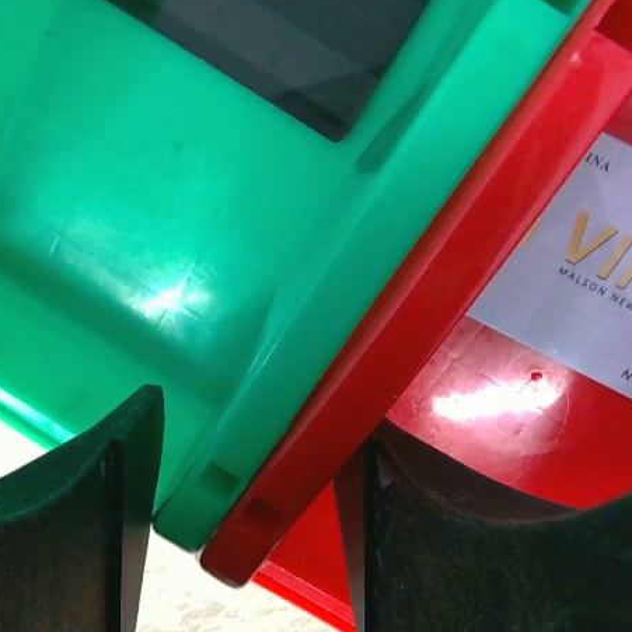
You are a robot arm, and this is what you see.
Query: If we only count the gripper's forward direction, how far is the pale VIP card near (590, 292) from the fingertips? Report lengths in inches. Roughly is fine.
Result: 1 inch
Query: In the left-right direction, how far is the pale VIP card near (590, 292) from the fingers? Report lengths in inches. Roughly is fine.
Result: right: 4 inches
